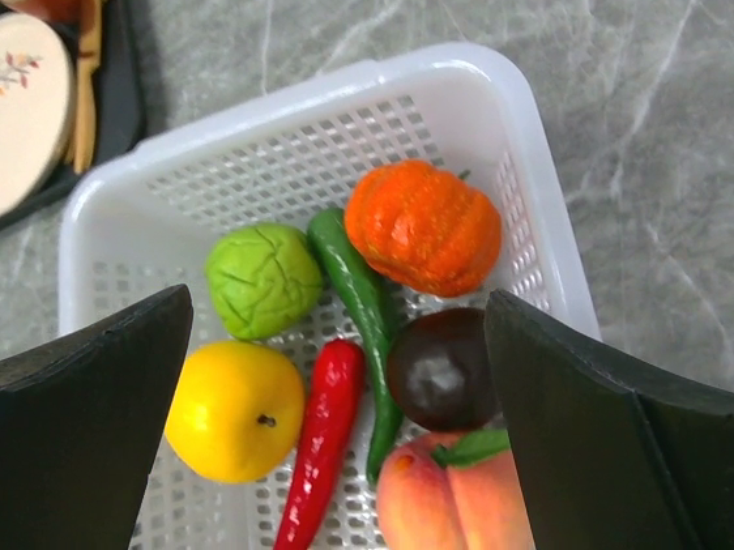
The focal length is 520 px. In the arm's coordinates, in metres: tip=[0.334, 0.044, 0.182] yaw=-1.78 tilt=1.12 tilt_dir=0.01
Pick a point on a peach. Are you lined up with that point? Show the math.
Peach: at (434, 507)
Spot straight below the gripper: (439, 315)
Offset right in the picture ≈ 0.001 m
Offset up in the picture ≈ -0.084 m
Picture right, in the arm's axes = (cos(yaw), sin(yaw)) = (cos(-1.78), sin(-1.78)) = (-0.208, -0.978)
Picture up, in the arm's axes = (-sin(yaw), cos(yaw)) = (0.978, -0.208)
Move = offset right × picture right + offset up × picture up = 0.001 × (-0.208, -0.978) + (-0.084) × (0.978, -0.208) = (-0.082, 0.016) m
Target = tip + move = (0.334, 0.044) + (-0.082, 0.016) = (0.252, 0.060) m
Length of the move = √((-0.082)² + 0.016²) = 0.084 m
Lined up (within 0.02 m)? 0.084 ≥ 0.02, so no
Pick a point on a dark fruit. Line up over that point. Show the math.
Dark fruit: at (439, 369)
Spot straight below the gripper: (439, 315)
Offset right in the picture ≈ 0.002 m
Offset up in the picture ≈ -0.025 m
Picture right, in the arm's axes = (cos(yaw), sin(yaw)) = (cos(-1.78), sin(-1.78)) = (-0.208, -0.978)
Picture up, in the arm's axes = (-sin(yaw), cos(yaw)) = (0.978, -0.208)
Move = offset right × picture right + offset up × picture up = 0.002 × (-0.208, -0.978) + (-0.025) × (0.978, -0.208) = (-0.025, 0.003) m
Target = tip + move = (0.334, 0.044) + (-0.025, 0.003) = (0.309, 0.047) m
Length of the move = √((-0.025)² + 0.003²) = 0.025 m
Lined up to begin with (within 0.02 m)? 0.025 ≥ 0.02, so no
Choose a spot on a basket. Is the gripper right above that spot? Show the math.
Basket: at (280, 157)
Spot straight below the gripper: (439, 315)
Offset right in the picture ≈ -0.078 m
Offset up in the picture ≈ 0.085 m
Picture right, in the arm's axes = (cos(yaw), sin(yaw)) = (cos(-1.78), sin(-1.78)) = (-0.208, -0.978)
Picture up, in the arm's axes = (-sin(yaw), cos(yaw)) = (0.978, -0.208)
Move = offset right × picture right + offset up × picture up = -0.078 × (-0.208, -0.978) + 0.085 × (0.978, -0.208) = (0.099, 0.059) m
Target = tip + move = (0.334, 0.044) + (0.099, 0.059) = (0.433, 0.103) m
Length of the move = √(0.099² + 0.059²) = 0.115 m
Lined up (within 0.02 m)? 0.115 ≥ 0.02, so no
